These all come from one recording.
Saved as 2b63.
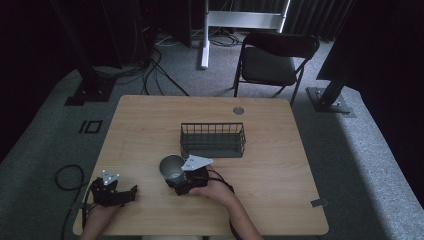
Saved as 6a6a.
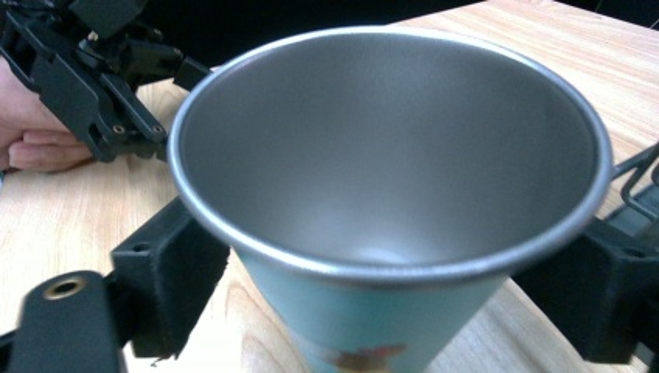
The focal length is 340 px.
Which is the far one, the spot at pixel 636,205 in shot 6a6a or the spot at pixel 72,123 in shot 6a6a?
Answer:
the spot at pixel 72,123 in shot 6a6a
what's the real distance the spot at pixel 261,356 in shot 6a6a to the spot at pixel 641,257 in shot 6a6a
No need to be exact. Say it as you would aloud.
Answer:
thirteen centimetres
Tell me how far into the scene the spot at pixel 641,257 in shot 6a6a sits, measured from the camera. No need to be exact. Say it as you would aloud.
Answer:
six centimetres
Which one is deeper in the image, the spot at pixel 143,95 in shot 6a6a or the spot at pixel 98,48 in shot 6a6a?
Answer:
the spot at pixel 143,95 in shot 6a6a
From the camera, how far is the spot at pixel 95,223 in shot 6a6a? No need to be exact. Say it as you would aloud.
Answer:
twenty centimetres
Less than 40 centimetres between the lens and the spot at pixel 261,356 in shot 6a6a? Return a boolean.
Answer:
true
